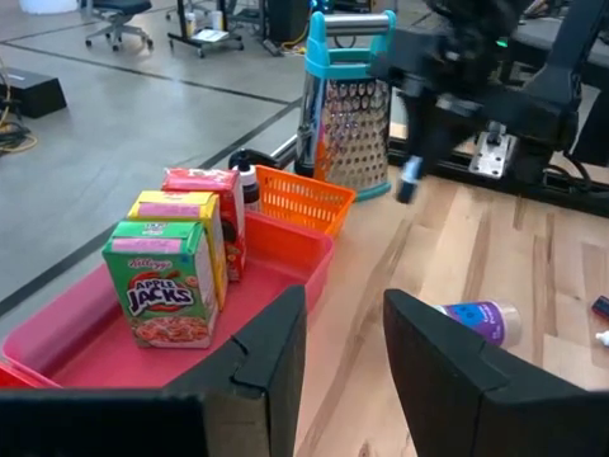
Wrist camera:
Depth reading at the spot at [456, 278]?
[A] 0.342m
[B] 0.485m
B
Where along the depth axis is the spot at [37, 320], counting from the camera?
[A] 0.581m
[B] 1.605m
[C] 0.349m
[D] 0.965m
C
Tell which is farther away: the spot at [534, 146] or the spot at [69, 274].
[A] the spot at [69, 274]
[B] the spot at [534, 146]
A
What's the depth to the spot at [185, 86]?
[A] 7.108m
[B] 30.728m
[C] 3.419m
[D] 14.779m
C
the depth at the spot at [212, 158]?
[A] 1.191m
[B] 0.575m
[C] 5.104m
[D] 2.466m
D
